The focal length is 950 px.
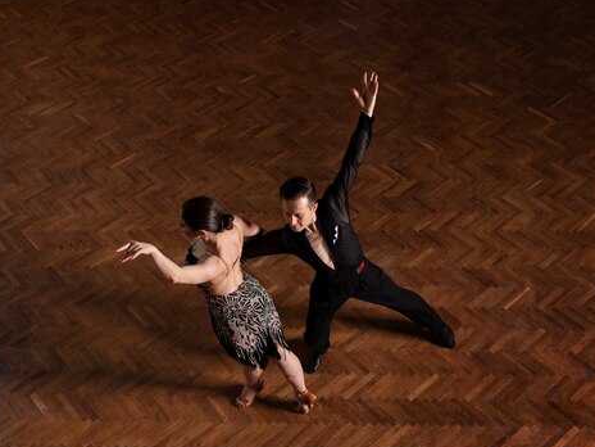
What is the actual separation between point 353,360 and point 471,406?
0.63 meters

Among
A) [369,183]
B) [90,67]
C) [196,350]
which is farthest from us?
[90,67]

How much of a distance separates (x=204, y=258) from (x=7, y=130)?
301 centimetres

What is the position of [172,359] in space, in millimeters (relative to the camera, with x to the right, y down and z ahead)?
(-635, 687, 4797)

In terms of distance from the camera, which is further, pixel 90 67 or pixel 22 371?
pixel 90 67

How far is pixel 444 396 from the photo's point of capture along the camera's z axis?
4.53 metres

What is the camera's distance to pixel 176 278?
3632mm

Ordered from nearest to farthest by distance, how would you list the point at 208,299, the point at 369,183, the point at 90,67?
the point at 208,299, the point at 369,183, the point at 90,67

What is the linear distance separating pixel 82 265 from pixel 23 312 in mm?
437

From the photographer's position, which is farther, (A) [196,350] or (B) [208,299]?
(A) [196,350]

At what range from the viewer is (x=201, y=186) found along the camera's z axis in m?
5.79

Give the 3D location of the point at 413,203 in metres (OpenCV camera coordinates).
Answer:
(0.69, -0.12, 5.59)

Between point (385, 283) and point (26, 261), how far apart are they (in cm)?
217

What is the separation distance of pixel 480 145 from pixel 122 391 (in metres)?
2.76

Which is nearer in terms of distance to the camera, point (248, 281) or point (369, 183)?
point (248, 281)

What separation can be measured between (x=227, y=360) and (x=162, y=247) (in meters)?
0.93

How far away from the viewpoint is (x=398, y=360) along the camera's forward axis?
471cm

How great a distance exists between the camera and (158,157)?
237 inches

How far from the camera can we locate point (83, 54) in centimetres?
700

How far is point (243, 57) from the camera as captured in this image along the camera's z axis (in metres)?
6.90

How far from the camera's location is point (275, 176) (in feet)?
19.2

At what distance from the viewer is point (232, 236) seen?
3951 mm

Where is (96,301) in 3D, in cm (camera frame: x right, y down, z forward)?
(-108, 42, 509)
